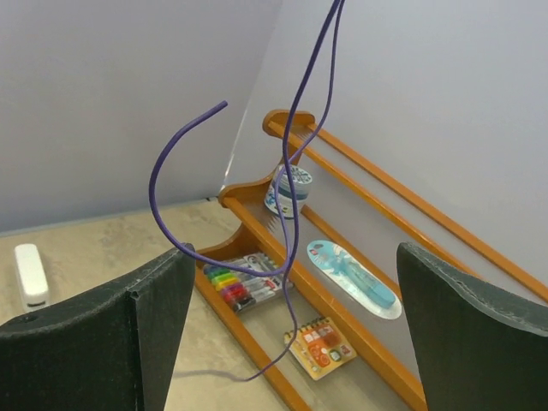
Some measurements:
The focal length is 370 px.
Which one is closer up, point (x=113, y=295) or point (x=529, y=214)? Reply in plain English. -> Looking at point (x=113, y=295) and point (x=529, y=214), the camera sits closer to point (x=113, y=295).
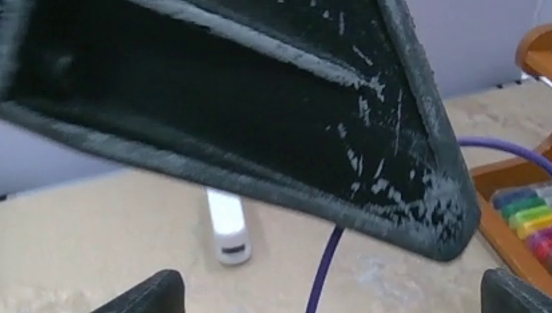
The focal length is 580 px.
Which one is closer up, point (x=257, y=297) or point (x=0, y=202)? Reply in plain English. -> Looking at point (x=257, y=297) and point (x=0, y=202), the camera sits closer to point (x=257, y=297).
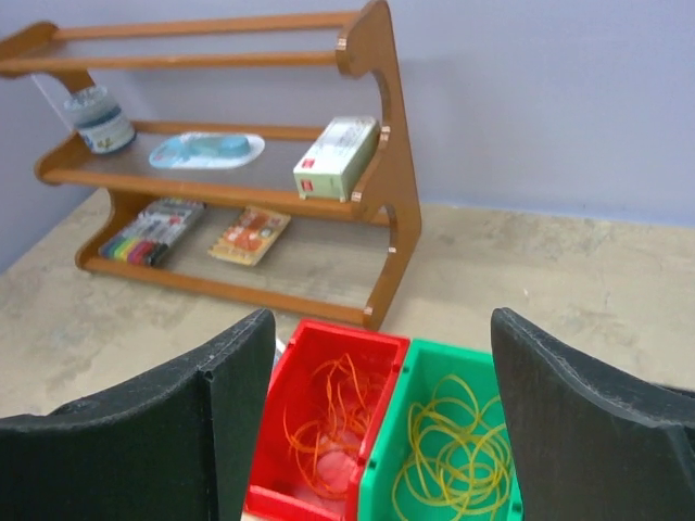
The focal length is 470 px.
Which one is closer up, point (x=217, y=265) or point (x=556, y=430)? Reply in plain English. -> Looking at point (x=217, y=265) and point (x=556, y=430), the camera sits closer to point (x=556, y=430).
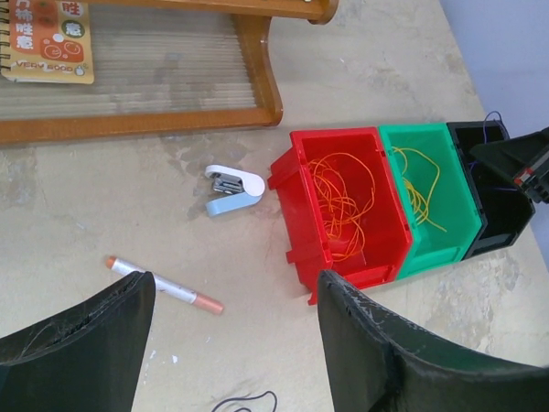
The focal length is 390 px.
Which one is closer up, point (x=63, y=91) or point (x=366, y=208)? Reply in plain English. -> Looking at point (x=63, y=91) and point (x=366, y=208), the camera sits closer to point (x=63, y=91).
